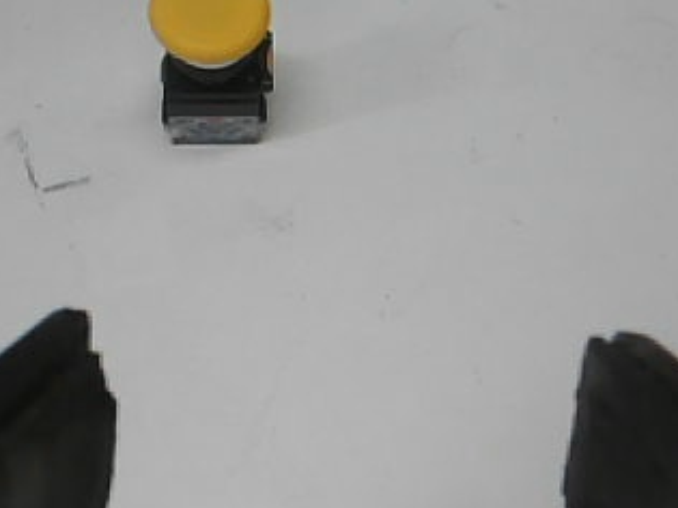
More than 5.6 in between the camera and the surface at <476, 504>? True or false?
True
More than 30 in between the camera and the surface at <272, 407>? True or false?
False
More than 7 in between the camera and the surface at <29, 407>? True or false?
False
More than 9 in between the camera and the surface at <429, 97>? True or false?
True
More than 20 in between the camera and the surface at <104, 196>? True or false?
False
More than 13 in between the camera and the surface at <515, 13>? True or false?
True
